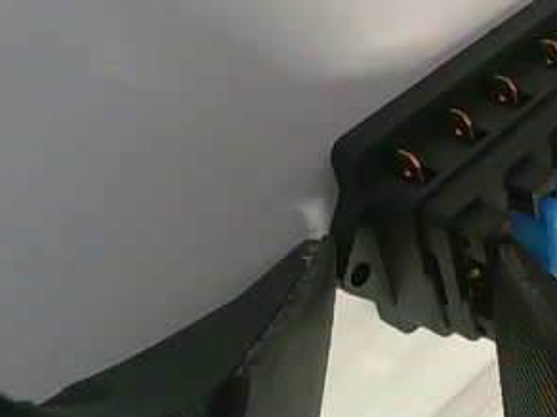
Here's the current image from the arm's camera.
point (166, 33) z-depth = 11.8 cm
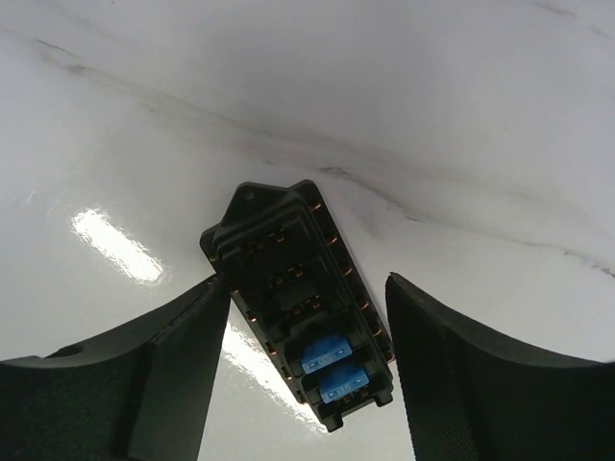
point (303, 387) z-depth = 15.7 cm
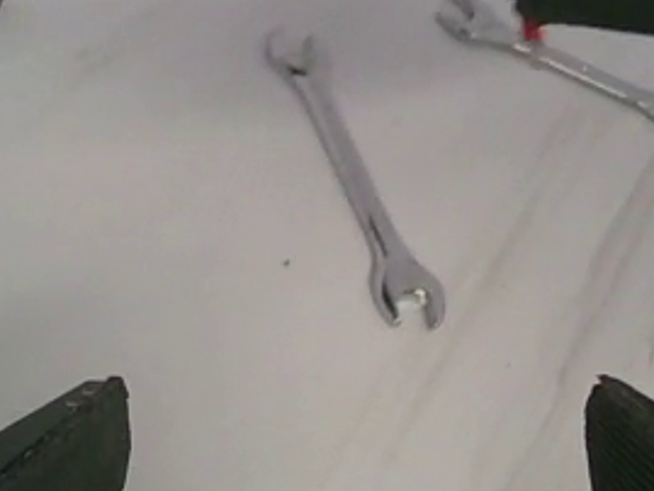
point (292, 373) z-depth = 35.0 cm
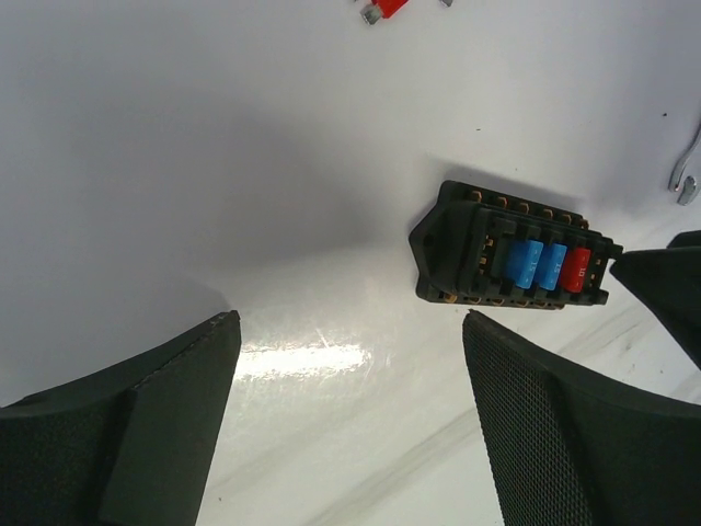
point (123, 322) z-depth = 13.5 cm
